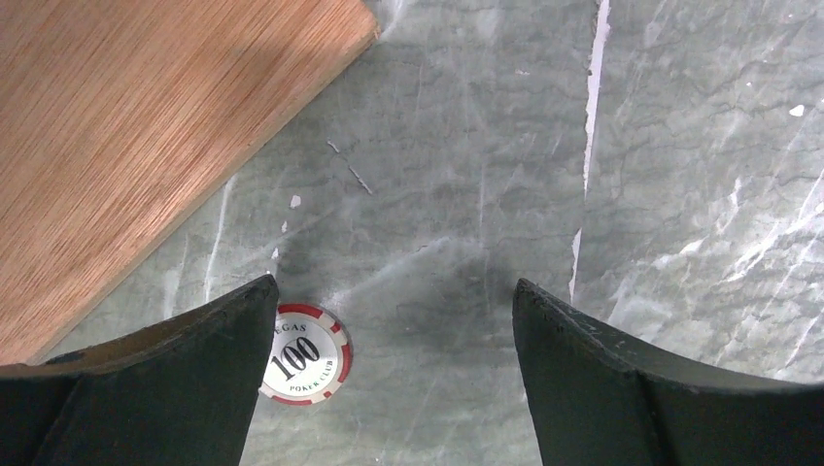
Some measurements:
### I'd like the distance from the camera to the red-and-white chip. Report lengths in cm. Answer in a sentence.
The distance between the lens and the red-and-white chip is 15.9 cm.

### Could you work out how far sideways the hand must move to line up with the red-and-white chip, in cm? Answer in a sentence.
The lateral move that lines the hand up with the red-and-white chip is 3.2 cm to the left.

